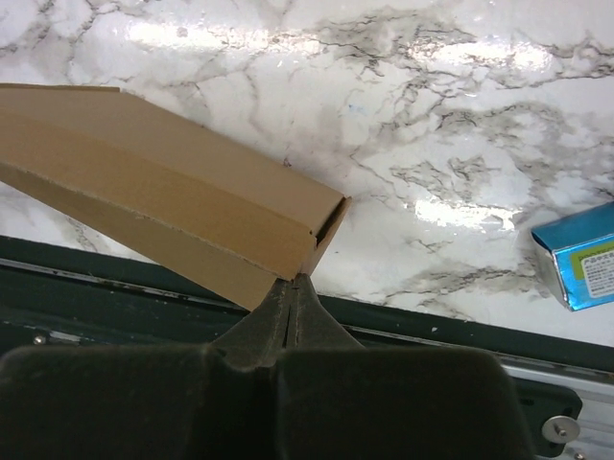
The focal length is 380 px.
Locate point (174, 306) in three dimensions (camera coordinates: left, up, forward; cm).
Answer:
(12.9, -7.1, 35.8)

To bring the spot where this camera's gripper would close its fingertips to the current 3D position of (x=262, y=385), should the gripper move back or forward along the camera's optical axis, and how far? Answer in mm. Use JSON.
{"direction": "back", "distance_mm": 98}

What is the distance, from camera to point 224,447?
0.154ft

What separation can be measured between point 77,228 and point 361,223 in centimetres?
26.2

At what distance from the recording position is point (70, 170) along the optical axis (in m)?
0.156

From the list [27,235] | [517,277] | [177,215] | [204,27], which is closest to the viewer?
[177,215]

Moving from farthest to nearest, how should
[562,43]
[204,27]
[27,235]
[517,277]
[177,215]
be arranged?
[27,235] > [517,277] > [204,27] > [562,43] > [177,215]

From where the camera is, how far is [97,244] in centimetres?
35.0

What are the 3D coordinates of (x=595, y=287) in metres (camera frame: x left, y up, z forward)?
(-0.187, -0.037, 0.244)

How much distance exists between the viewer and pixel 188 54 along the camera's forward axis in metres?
0.278

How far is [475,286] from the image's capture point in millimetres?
300

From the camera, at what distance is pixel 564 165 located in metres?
0.259

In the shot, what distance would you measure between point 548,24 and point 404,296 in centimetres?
21.3

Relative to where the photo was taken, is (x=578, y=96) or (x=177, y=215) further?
(x=578, y=96)

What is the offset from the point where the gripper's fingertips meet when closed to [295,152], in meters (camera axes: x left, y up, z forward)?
(0.005, 0.080, 0.140)

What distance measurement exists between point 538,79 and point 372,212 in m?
0.141

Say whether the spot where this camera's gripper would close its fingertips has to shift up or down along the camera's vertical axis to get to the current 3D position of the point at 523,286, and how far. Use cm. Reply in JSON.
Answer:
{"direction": "down", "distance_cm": 2.3}

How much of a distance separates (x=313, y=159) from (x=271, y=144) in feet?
0.112

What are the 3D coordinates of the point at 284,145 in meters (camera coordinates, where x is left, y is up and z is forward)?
(0.019, 0.067, 0.289)

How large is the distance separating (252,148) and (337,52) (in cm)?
9.3

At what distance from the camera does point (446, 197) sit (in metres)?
0.281

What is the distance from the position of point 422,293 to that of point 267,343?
9.93 inches

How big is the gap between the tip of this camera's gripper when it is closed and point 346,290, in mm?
178

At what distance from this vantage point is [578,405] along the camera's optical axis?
1.011ft

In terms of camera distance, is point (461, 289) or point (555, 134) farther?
point (461, 289)

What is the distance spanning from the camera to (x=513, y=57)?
24.3 centimetres

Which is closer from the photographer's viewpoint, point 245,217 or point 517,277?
point 245,217
